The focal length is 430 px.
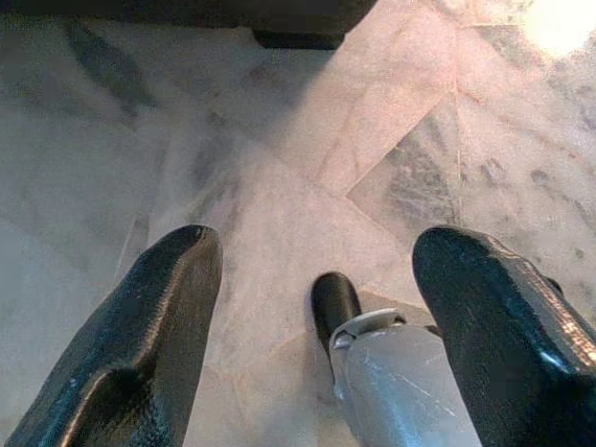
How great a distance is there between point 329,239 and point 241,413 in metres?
0.29

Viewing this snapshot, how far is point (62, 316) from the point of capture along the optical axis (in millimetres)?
661

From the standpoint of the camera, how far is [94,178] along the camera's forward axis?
677 millimetres

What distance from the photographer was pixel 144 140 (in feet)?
2.22

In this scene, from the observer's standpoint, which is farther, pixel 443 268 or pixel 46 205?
pixel 46 205

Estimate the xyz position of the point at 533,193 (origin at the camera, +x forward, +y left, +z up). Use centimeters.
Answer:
(65.5, -36.3, 4.6)

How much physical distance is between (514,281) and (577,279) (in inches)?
27.45

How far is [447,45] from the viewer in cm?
67.5

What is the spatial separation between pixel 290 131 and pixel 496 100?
328mm

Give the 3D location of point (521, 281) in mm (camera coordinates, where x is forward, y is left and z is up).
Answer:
(70, -37, -10)

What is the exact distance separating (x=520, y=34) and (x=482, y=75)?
0.09 metres

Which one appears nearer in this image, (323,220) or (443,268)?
(443,268)

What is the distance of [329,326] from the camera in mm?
596

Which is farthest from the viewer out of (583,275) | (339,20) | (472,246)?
(583,275)

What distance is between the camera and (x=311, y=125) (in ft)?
2.20

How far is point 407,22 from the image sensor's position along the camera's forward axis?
68.0cm

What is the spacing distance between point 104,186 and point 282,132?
0.984ft

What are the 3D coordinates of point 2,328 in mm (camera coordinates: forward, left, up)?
(665, 468, -166)

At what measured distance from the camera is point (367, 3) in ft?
1.67

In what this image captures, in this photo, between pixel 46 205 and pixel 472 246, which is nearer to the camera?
pixel 472 246

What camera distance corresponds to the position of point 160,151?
675mm

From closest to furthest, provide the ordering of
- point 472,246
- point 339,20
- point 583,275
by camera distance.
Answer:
point 472,246 → point 339,20 → point 583,275

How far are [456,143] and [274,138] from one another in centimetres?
28.5
